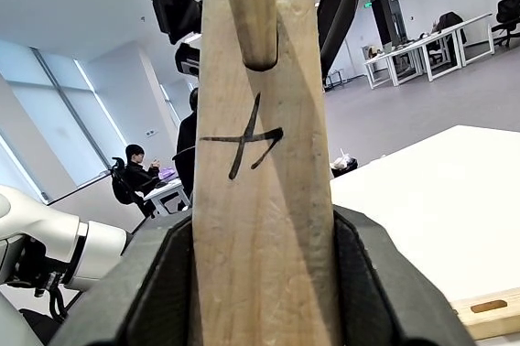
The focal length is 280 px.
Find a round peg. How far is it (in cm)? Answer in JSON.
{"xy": [252, 12], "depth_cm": 7.8}
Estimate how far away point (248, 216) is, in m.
0.084
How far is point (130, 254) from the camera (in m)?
0.067
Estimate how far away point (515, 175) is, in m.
0.460
